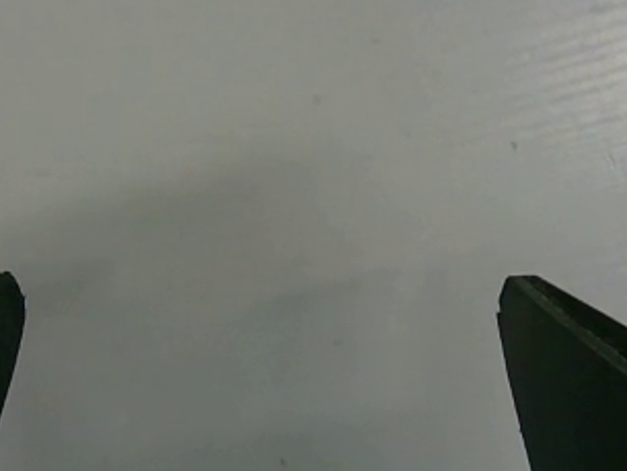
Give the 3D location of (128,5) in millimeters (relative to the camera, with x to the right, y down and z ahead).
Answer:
(-57, -72, 243)

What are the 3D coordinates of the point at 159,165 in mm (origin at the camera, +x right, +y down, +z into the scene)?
(-48, -22, 246)

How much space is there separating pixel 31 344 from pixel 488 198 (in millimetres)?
151

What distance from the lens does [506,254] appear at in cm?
23.2

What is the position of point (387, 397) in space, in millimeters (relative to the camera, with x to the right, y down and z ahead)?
(22, 47, 242)

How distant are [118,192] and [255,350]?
6.5 centimetres

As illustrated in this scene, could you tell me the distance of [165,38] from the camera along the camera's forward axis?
0.242m

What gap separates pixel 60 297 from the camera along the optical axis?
0.256 m

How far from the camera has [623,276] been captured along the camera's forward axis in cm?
22.7

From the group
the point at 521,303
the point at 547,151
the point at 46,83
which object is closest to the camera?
the point at 521,303

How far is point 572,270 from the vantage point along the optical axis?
0.753 ft

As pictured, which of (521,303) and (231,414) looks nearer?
(521,303)

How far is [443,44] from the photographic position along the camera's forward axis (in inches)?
9.02

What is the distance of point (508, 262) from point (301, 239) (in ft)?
0.199

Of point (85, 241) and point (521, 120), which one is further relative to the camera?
point (85, 241)

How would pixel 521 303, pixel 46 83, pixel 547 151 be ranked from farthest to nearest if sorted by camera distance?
pixel 46 83
pixel 547 151
pixel 521 303

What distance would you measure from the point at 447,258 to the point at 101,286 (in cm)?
10.8

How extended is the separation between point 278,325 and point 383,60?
8.5 centimetres

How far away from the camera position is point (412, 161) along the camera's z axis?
0.234 m

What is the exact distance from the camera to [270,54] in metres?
0.237

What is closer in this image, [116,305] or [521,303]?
[521,303]

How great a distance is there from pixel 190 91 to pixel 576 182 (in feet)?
0.381

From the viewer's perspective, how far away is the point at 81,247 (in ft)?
0.831
